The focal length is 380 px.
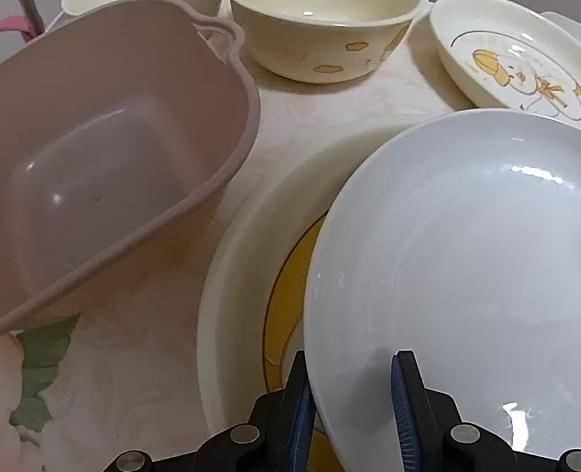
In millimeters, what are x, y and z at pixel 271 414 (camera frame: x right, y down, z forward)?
(-6, 42, 84)

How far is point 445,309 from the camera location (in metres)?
0.140

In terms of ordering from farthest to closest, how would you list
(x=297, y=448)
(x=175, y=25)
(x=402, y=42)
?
1. (x=402, y=42)
2. (x=175, y=25)
3. (x=297, y=448)

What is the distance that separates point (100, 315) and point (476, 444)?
0.156 metres

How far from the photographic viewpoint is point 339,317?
12.1cm

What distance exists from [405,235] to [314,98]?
0.371 feet

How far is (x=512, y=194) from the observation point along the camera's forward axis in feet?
0.507

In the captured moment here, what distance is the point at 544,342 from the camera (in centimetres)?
13.4

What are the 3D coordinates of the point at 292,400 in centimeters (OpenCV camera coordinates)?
(0.0, 4.1, 8.9)

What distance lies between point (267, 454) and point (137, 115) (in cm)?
20.2

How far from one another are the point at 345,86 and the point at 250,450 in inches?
8.34

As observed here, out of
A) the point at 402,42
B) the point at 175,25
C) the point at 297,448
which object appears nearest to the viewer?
the point at 297,448

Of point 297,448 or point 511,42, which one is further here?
point 511,42

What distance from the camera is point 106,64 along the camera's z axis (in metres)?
0.190

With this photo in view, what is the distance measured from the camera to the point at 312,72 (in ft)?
0.699

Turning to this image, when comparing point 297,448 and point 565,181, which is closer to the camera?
point 297,448

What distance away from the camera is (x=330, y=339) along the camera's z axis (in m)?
0.114

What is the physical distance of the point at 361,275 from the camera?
133mm

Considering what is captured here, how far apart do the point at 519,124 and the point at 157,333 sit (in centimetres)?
18.5

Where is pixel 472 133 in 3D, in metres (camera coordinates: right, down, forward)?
(0.077, -0.047, 0.148)

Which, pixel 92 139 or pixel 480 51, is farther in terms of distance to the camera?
pixel 480 51

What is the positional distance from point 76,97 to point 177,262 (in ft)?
0.408

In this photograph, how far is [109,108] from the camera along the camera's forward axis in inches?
8.16
